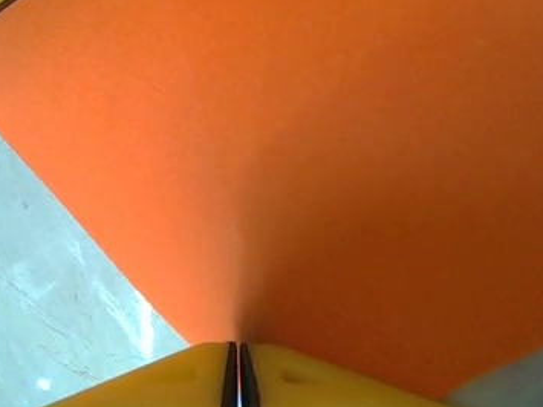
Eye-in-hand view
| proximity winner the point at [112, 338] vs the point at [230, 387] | point at [230, 387] |
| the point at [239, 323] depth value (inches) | 3.7 |
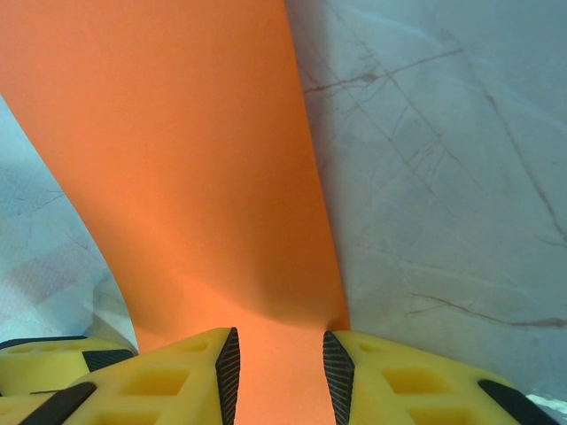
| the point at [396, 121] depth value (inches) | 2.4 |
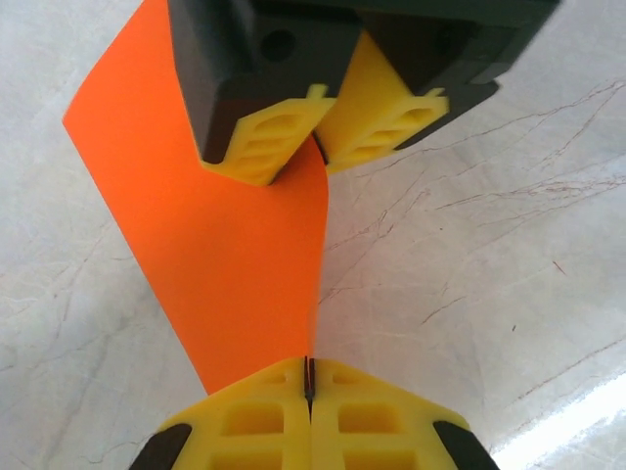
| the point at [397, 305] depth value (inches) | 5.7 |
